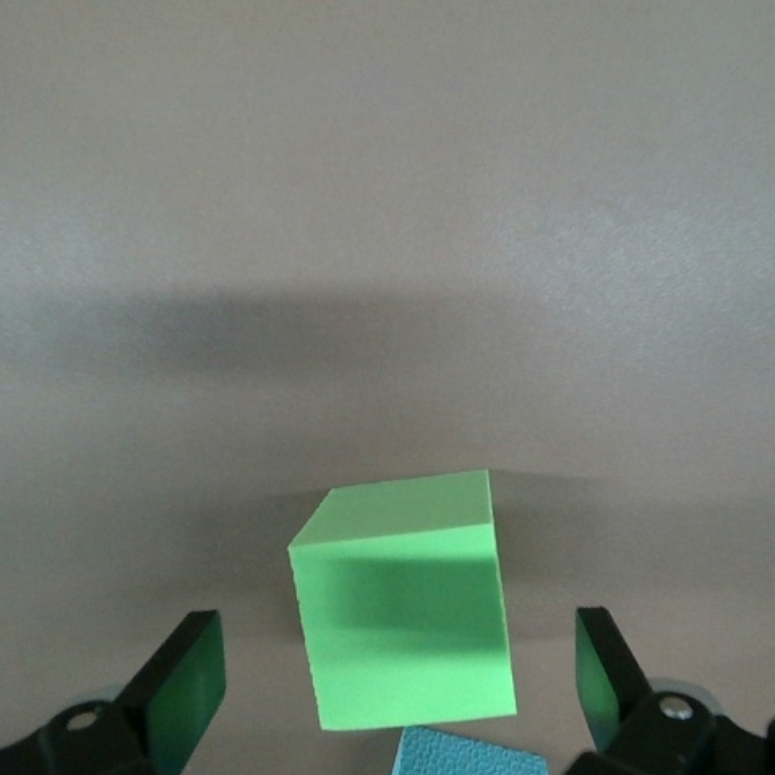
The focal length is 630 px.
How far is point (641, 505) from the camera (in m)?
0.24
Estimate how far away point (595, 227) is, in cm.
22.2
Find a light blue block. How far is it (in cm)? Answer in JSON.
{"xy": [428, 753], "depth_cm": 23.9}
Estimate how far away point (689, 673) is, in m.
0.24
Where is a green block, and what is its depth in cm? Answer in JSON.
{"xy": [396, 560], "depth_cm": 17.8}
